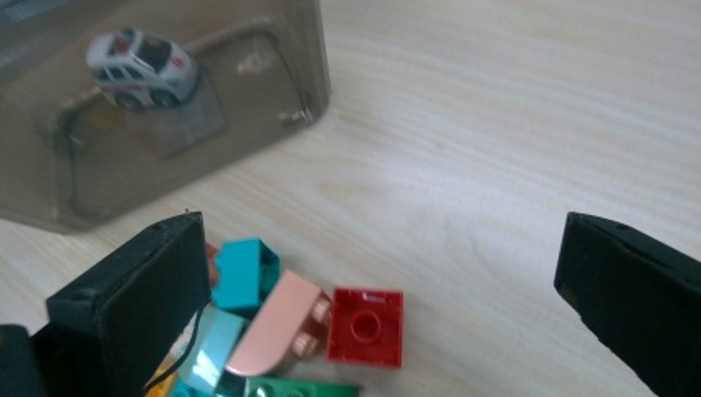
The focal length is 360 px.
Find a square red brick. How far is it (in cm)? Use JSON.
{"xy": [364, 325], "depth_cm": 15.9}
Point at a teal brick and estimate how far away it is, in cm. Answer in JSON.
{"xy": [242, 273], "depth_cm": 16.5}
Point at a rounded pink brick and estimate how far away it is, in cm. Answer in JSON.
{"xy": [275, 325], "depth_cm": 15.3}
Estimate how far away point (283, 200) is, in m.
0.215
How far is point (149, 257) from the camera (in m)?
0.068
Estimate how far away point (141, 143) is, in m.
0.249
